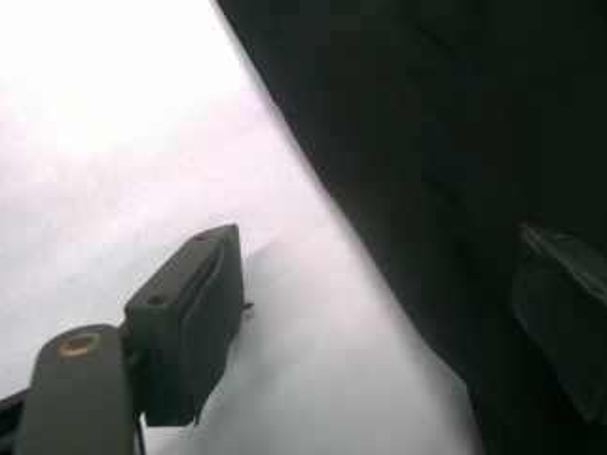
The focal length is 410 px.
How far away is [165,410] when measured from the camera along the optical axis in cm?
6.6

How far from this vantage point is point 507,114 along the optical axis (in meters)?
0.125

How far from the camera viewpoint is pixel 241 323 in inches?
4.16

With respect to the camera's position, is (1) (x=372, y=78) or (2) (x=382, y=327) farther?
(1) (x=372, y=78)

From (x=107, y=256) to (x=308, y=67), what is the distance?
0.084m

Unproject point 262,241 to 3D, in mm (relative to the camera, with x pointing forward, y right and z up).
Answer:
(114, -11, -4)

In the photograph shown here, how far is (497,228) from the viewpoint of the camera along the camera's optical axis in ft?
0.337

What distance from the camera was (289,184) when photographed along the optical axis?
120mm

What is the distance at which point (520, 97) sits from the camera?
0.128 metres

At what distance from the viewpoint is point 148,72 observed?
5.50 inches

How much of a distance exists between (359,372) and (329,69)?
0.095 metres

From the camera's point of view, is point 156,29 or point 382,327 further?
point 156,29

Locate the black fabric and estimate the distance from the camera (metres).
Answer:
(505,114), 0.125 metres

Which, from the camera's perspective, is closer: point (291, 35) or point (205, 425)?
point (205, 425)

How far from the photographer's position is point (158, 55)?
14.2 centimetres

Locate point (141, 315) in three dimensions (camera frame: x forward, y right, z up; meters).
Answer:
(0.063, -0.024, -0.013)

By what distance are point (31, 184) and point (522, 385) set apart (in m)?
0.139

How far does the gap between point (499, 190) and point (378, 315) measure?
1.93 inches
